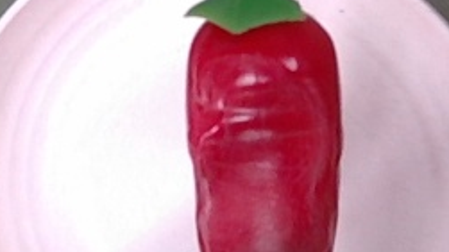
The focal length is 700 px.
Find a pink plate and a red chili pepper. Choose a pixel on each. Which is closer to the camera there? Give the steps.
Pink plate: pixel (68, 190), depth ≈ 25.7 cm
Red chili pepper: pixel (263, 113), depth ≈ 12.9 cm
Depths: 12.9 < 25.7
Closer: red chili pepper
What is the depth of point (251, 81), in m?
0.129
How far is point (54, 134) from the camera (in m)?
0.254
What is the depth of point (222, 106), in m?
0.130
